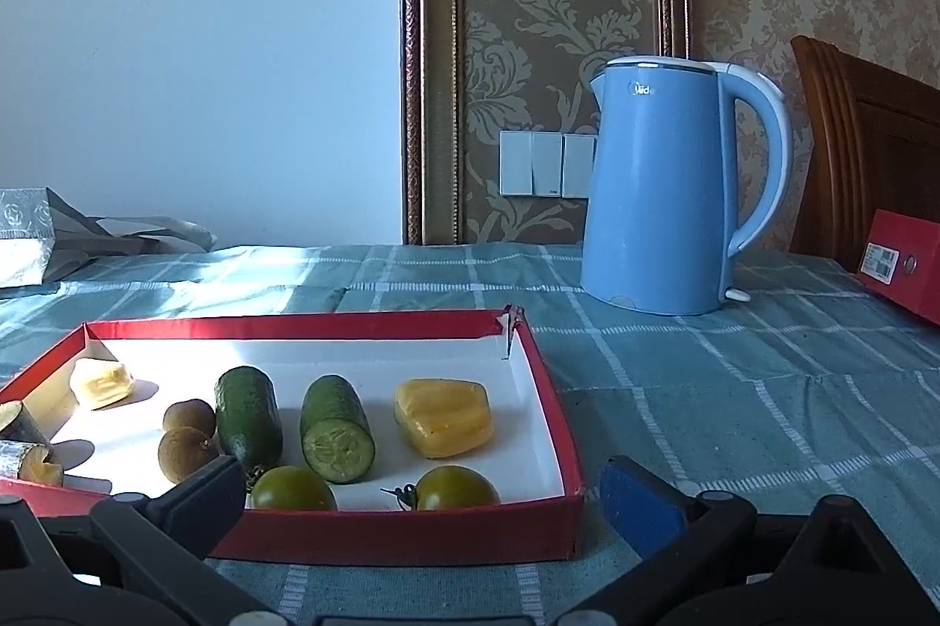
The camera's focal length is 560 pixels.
required jaw opening for the cucumber @ 335,431 - 3.2 cm
camera proximity the blue kettle vs the cucumber @ 335,431 - the cucumber
distance the cucumber @ 335,431 to the blue kettle @ 663,235 - 34.8 cm
